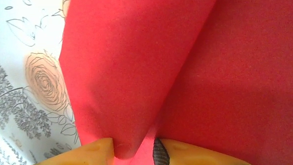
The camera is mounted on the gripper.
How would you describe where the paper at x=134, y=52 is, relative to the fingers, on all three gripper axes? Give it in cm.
left by 0.2 centimetres, up by 4.8 centimetres, back by 0.2 centimetres
